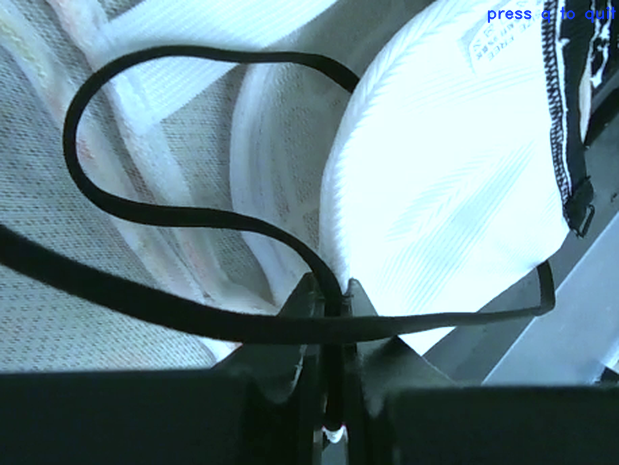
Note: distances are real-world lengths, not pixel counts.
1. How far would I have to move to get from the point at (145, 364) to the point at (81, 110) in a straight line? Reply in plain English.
They're about 88 mm apart.
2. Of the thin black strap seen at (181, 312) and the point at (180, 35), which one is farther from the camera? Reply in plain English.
I think the point at (180, 35).
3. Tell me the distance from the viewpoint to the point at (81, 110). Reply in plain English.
Its depth is about 119 mm.
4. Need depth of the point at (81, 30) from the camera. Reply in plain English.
About 113 mm.
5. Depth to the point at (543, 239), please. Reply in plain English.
It's roughly 206 mm from the lens.
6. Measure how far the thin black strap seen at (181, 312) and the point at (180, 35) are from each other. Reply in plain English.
~76 mm
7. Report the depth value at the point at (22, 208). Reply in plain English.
127 mm from the camera.
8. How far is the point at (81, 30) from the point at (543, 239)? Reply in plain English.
About 176 mm.
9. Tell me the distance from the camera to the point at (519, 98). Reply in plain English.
The depth is 157 mm.
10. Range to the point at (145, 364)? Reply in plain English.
The camera is 173 mm from the point at (145, 364).
